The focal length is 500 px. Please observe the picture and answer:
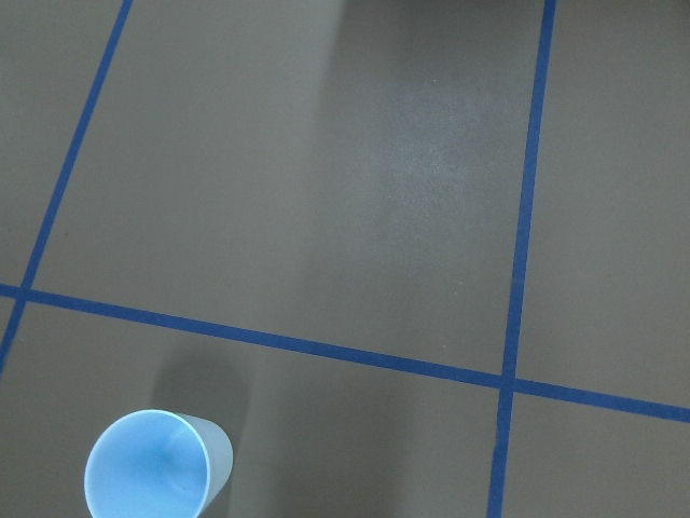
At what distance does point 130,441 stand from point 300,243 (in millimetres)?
190

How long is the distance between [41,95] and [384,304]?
0.377 metres

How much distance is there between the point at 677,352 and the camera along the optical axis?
368 millimetres

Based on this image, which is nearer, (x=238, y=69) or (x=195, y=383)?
(x=195, y=383)

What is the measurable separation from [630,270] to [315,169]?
0.868 ft

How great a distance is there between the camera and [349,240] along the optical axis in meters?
0.409

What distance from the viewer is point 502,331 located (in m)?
0.382

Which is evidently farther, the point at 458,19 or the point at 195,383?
the point at 458,19

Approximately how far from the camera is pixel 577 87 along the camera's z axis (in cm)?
42.7

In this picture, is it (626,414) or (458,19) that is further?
(458,19)

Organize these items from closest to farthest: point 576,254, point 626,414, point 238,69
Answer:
point 626,414, point 576,254, point 238,69

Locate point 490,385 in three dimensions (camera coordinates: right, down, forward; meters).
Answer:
(0.108, 0.096, 0.373)

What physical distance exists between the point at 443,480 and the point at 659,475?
0.151 metres

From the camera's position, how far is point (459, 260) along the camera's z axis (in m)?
0.398

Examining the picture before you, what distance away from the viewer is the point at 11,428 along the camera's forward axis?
1.287ft

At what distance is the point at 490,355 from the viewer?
0.378 m

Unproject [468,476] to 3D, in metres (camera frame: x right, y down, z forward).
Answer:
(0.089, 0.158, 0.358)

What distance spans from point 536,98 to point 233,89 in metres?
0.268

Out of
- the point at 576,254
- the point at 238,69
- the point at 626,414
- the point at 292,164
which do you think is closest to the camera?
the point at 626,414

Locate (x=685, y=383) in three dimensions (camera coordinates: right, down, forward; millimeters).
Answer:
(249, 93, 362)

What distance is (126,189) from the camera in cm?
43.6

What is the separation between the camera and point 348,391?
379 mm

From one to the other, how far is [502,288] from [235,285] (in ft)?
0.702
